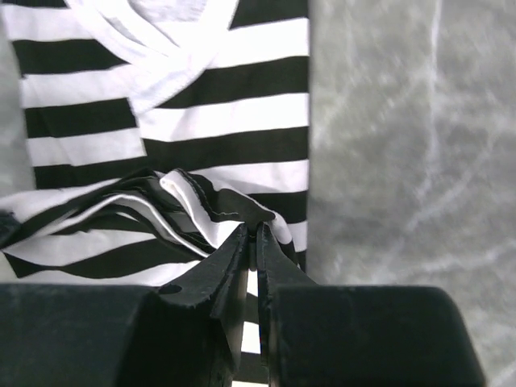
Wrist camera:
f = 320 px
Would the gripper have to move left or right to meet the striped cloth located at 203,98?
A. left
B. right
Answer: A. left
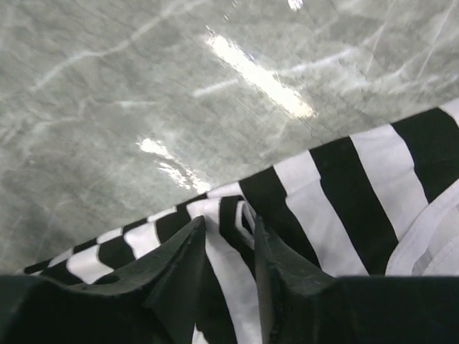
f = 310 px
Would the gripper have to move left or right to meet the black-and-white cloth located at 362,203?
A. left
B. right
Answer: B. right
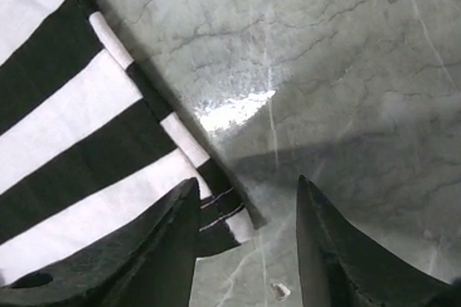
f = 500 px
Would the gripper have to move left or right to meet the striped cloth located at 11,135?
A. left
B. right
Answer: A. left
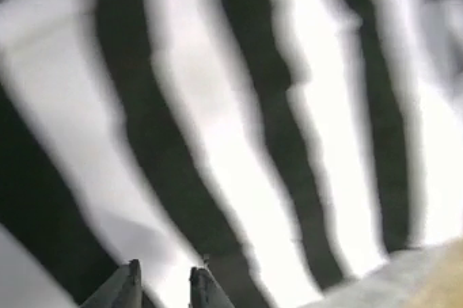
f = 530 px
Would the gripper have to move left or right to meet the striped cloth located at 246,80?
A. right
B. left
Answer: A. right
